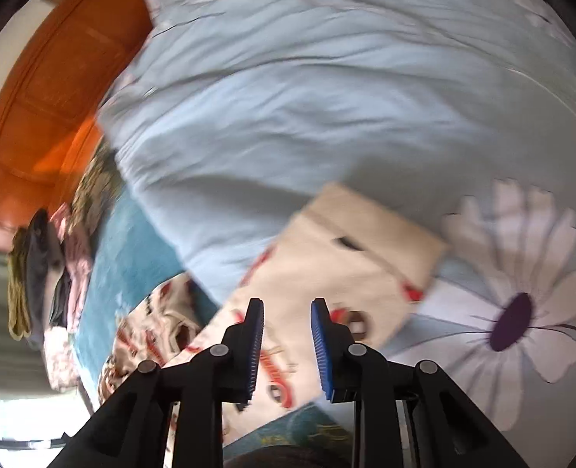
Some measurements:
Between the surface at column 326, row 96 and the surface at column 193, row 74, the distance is 0.281 m.
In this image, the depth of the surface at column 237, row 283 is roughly 0.221 m.
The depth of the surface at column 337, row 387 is 0.062 m.
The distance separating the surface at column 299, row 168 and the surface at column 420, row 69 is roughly 0.170 m.
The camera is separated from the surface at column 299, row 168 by 0.220 m.
